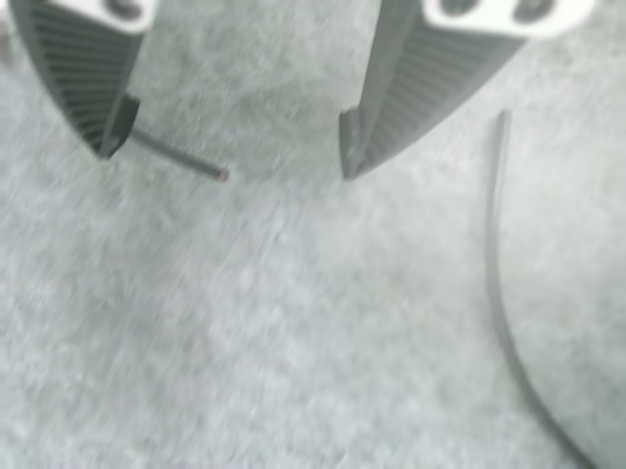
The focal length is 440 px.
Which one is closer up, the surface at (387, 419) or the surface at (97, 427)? surface at (387, 419)
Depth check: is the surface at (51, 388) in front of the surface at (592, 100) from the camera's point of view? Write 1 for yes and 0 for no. 0
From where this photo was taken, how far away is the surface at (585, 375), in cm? 12.2
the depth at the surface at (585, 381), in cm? 12.2
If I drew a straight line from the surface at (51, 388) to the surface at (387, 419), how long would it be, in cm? 11.7
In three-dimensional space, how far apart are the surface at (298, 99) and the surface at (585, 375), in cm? 11.6
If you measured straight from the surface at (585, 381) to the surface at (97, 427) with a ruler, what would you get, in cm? 15.4
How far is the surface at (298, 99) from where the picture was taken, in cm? 14.1
